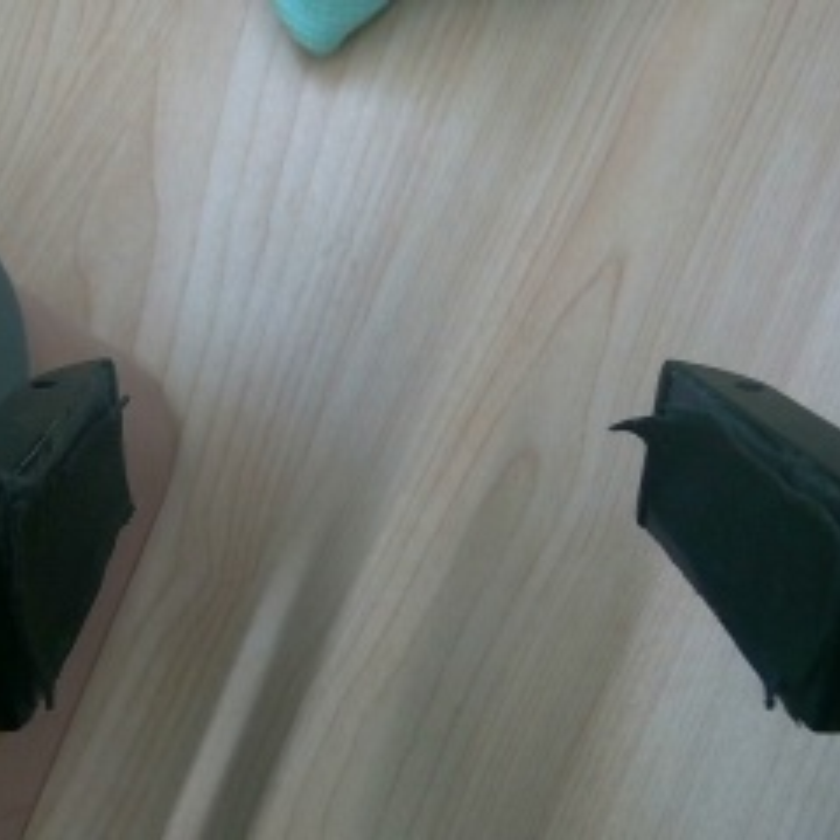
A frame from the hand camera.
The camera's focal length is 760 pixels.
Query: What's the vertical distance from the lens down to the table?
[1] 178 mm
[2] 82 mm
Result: 1
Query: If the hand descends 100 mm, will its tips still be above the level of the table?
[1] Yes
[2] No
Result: 2
